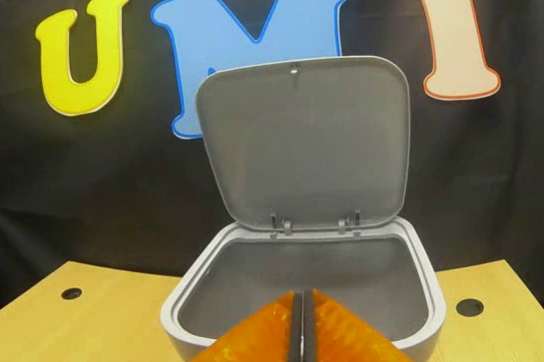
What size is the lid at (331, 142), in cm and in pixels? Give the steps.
Actual size ≈ 20.1 cm
Edge pixels: (207, 152), (408, 137)
Apparent size = √((408 − 207)² + (152 − 137)²) = 202 px
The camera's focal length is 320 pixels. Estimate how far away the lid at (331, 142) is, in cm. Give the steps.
Depth = focal length × actual size / apparent size = 320 × 20.1 / 202 = 31.8 cm
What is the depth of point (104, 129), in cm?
56.4
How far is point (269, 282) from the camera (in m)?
0.35
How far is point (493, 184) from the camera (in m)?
0.57
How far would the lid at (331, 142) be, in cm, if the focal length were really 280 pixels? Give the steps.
Depth = focal length × actual size / apparent size = 280 × 20.1 / 202 = 27.9 cm
